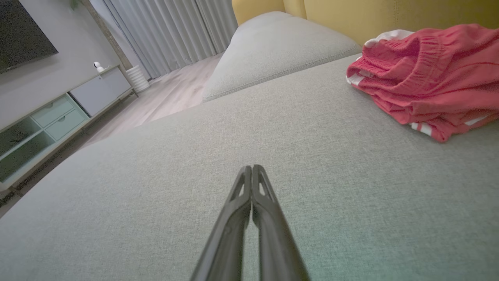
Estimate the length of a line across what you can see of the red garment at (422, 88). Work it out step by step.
Actual size ≈ 9.5 cm
Opposite edges: (422, 29), (422, 131)
Size in the image = 131 − 29 = 102 px
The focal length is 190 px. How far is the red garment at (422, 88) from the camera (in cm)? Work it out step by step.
Distance = focal length × actual size / size in the image = 190 × 9.5 / 102 = 17.7 cm
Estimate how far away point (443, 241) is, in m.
0.124
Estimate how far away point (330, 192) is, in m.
0.173
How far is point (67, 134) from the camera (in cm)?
184.0
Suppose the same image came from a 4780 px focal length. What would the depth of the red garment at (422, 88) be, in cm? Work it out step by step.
Distance = focal length × actual size / size in the image = 4780 × 9.5 / 102 = 445.2 cm
